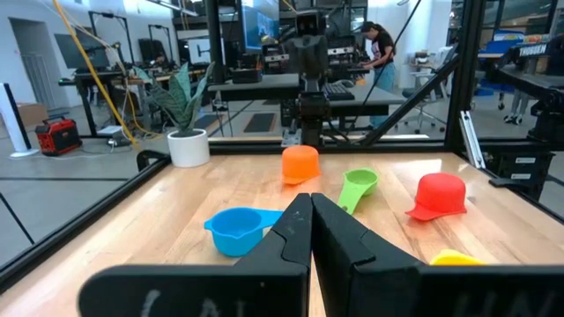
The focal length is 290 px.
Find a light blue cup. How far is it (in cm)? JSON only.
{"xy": [235, 225], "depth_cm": 41.1}
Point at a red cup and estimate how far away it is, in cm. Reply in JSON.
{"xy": [441, 189], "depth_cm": 45.4}
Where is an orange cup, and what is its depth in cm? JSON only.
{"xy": [300, 155], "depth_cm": 59.1}
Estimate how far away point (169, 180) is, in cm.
62.8
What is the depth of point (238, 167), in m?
0.692
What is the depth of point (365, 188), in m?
0.494
